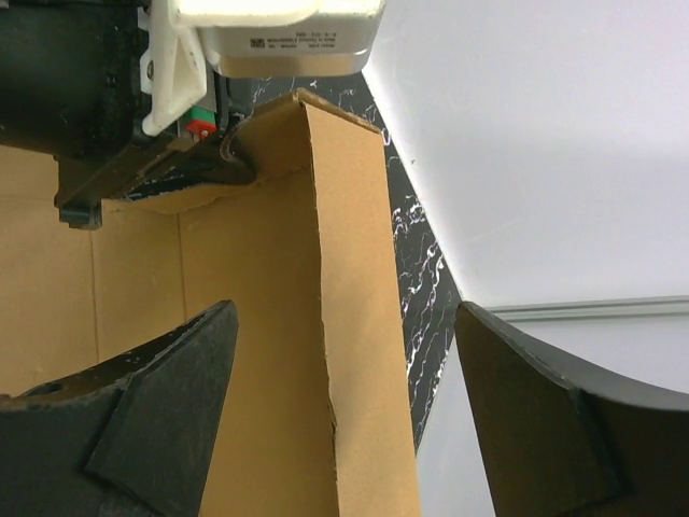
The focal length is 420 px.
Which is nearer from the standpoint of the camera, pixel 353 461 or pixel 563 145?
pixel 353 461

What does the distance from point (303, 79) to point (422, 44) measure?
0.206 metres

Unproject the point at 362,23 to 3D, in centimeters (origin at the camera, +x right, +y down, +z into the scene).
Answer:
(0.3, -5.8, 10.1)

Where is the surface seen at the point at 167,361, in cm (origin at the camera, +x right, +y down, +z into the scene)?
(-4.1, 2.2, 9.6)

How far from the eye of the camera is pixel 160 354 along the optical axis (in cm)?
9.9

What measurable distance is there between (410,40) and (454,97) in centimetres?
10.5

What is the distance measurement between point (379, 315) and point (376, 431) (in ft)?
0.162

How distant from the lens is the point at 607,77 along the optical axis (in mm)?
540

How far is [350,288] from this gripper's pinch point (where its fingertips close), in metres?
0.030

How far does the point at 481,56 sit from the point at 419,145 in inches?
6.62

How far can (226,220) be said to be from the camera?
28.2cm

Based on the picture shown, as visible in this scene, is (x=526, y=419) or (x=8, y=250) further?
(x=8, y=250)

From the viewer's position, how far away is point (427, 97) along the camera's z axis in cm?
65.1

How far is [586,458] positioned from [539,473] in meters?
0.020

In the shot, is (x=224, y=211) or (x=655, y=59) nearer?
(x=224, y=211)

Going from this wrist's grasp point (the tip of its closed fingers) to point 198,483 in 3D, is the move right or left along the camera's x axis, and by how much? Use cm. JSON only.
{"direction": "left", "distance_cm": 3.9}

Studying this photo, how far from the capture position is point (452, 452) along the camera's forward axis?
666mm

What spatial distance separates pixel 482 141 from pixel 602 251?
0.904 feet

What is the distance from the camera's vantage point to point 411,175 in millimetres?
728

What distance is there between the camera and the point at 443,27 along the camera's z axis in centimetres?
58.0

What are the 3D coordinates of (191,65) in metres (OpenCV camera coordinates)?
(-0.042, -0.052, 0.111)

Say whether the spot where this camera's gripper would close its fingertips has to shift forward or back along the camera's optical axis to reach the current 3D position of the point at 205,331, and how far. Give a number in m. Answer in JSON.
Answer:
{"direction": "back", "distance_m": 0.030}

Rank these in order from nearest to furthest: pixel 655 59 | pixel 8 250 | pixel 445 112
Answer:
pixel 8 250
pixel 655 59
pixel 445 112

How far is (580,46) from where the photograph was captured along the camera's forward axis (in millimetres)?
531

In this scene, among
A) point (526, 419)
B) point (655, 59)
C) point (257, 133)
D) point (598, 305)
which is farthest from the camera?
point (598, 305)

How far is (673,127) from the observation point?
54.7 cm

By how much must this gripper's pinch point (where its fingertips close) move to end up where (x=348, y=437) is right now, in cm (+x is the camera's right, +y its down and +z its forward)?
(0.2, 4.9, 1.6)
